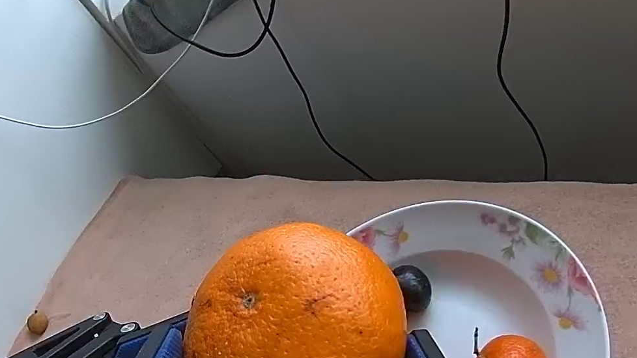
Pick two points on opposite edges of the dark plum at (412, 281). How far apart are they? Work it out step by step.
True size: about 2.7 cm
Opposite edges: (407, 264), (423, 311)
Size in pixels = sqrt((423 - 407)^2 + (311 - 264)^2) = 50 px
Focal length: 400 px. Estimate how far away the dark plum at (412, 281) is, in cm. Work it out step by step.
Depth = focal length * true size / size in pixels = 400 * 2.7 / 50 = 21.6 cm
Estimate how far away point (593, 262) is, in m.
0.173
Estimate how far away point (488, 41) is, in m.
0.283
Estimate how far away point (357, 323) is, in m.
0.100
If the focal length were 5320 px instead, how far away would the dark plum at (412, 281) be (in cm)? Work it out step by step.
Depth = focal length * true size / size in pixels = 5320 * 2.7 / 50 = 287.3 cm
